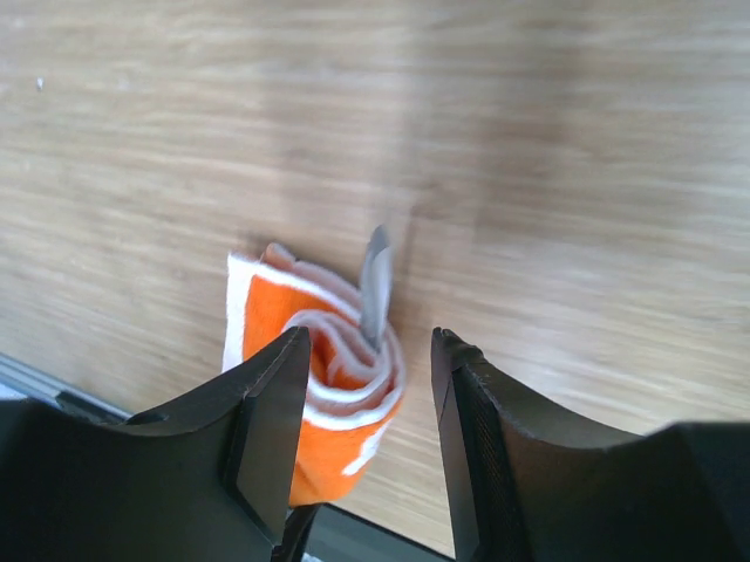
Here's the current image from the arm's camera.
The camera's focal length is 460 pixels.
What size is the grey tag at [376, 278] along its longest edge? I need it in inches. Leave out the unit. 2.0
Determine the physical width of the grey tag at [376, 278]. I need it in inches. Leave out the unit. 0.5
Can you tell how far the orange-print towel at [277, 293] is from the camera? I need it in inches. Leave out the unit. 8.5
